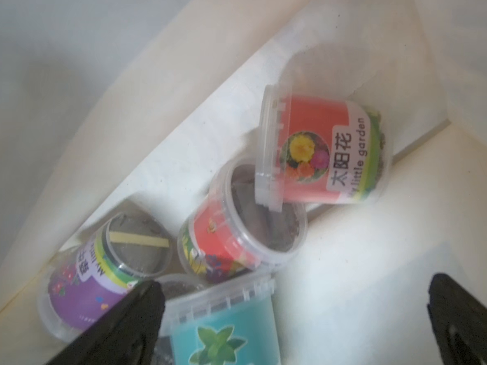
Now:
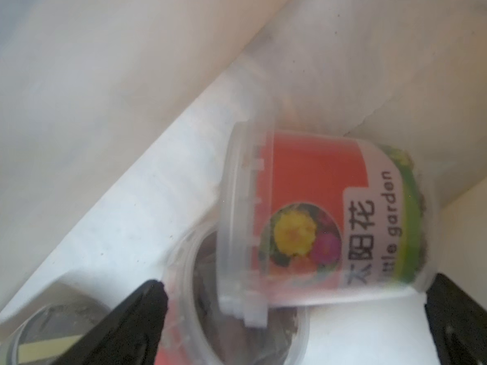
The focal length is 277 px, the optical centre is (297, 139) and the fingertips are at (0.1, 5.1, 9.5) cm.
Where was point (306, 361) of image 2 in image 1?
[304, 251]
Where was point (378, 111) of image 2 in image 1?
[365, 84]
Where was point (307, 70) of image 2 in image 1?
[315, 52]
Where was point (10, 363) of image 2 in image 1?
[105, 240]
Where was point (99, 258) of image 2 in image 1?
[158, 183]
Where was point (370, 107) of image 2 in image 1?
[359, 82]
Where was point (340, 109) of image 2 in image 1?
[338, 82]
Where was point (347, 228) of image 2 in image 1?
[334, 148]
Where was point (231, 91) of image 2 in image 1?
[263, 65]
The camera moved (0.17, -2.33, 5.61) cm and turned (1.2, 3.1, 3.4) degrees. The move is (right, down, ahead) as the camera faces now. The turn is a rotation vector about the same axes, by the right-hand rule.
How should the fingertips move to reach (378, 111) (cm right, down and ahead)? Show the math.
In image 1: (365, 84)
Lens distortion: small, but non-square pixels can throw off triangulation
Depth ≈ 13.4 cm
Right of the camera = (x − centre x) × depth / focal length = (378 − 297) × 13.4 / 277 = 3.9 cm
Down from the camera = (y − centre y) × depth / focal length = (111 − 139) × 13.4 / 277 = -1.4 cm
From the fingertips = (right, down, depth) − fingertips = (3.9, -1.4, 13.4) − (0.1, 5.1, 9.5) = (3.8, -6.5, 3.9) cm
Would closing now pinch that exact spot? no
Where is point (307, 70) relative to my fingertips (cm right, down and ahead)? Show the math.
In image 1: (315, 52)
Lens distortion: small, but non-square pixels can throw off triangulation
Depth ≈ 13.1 cm
Right of the camera ≈ 0.5 cm
Down from the camera ≈ -3.0 cm
From the fingertips = (right, down, depth) − fingertips = (0.5, -3.0, 13.1) − (0.1, 5.1, 9.5) = (0.4, -8.1, 3.6) cm
Would closing now pinch that exact spot? no
